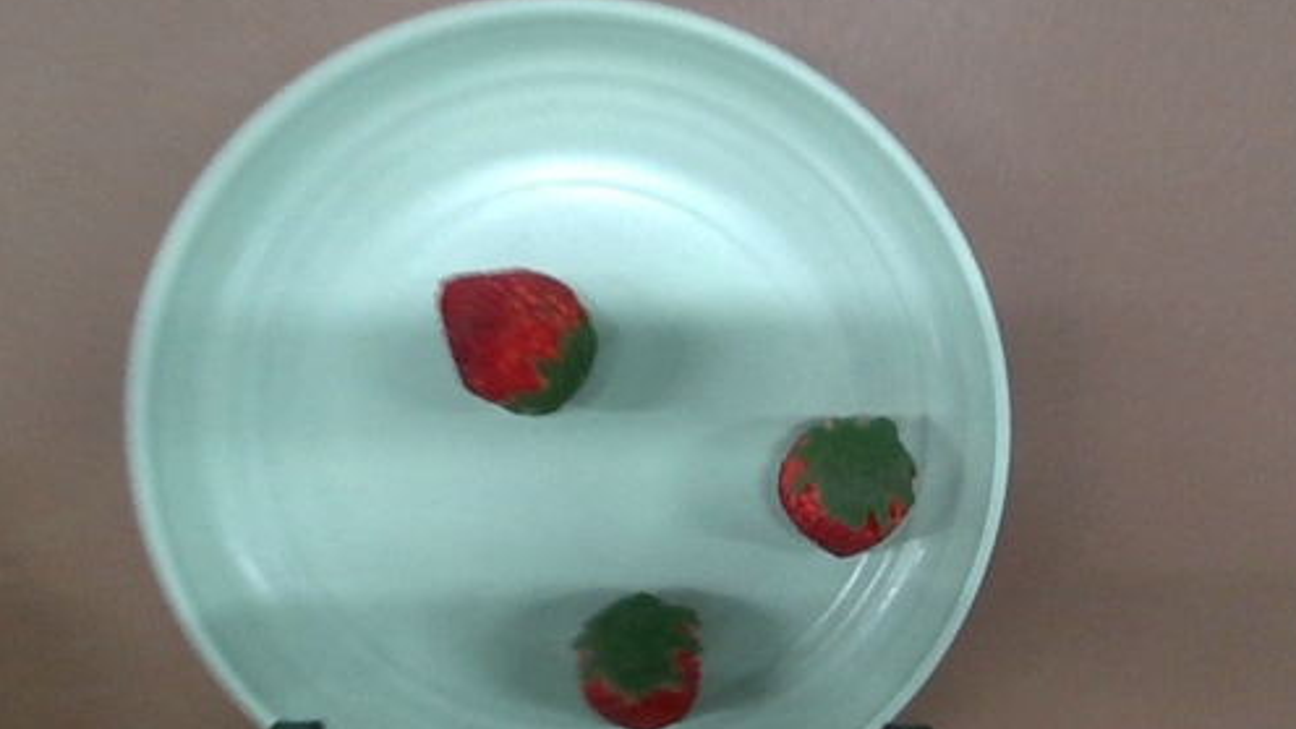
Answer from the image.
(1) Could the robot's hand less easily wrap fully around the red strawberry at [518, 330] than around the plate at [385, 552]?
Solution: No.
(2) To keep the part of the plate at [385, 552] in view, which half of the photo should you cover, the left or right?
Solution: Right.
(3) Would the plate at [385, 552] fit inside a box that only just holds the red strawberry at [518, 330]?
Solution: No.
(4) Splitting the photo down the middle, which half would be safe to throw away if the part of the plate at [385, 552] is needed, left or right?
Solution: Right.
